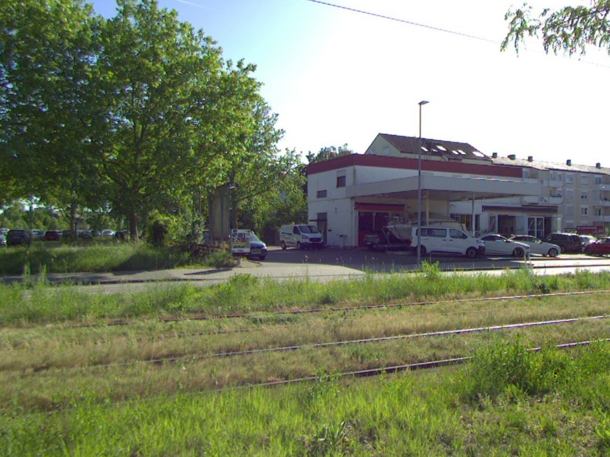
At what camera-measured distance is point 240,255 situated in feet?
94.0

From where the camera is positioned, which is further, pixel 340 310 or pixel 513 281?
pixel 513 281

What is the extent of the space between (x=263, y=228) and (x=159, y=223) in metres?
21.2

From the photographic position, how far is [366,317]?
8343 mm

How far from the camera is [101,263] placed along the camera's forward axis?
2329cm

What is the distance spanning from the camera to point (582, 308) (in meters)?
9.58

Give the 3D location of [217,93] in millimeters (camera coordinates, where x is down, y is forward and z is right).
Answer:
(-8071, 34804, -5359)

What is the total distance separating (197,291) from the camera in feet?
36.0

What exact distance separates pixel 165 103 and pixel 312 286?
2517 cm

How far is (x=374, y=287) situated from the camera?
12.4 m

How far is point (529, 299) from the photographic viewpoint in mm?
9784

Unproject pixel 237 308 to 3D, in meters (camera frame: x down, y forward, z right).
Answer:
(1.32, 9.63, -1.13)

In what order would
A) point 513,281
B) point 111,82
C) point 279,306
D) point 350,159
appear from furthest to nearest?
1. point 350,159
2. point 111,82
3. point 513,281
4. point 279,306

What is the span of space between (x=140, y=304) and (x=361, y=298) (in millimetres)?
4073

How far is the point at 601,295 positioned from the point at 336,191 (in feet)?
116

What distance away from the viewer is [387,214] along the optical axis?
45028mm

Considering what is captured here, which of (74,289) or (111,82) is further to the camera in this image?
(111,82)

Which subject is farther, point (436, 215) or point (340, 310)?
point (436, 215)

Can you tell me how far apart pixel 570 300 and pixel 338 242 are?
34374mm

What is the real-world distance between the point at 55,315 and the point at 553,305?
8281 millimetres

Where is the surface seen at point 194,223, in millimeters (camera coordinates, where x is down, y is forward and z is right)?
(-288, 32521, -6310)

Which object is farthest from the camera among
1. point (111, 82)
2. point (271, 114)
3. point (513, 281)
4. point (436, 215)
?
point (271, 114)

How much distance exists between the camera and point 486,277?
13.7 metres
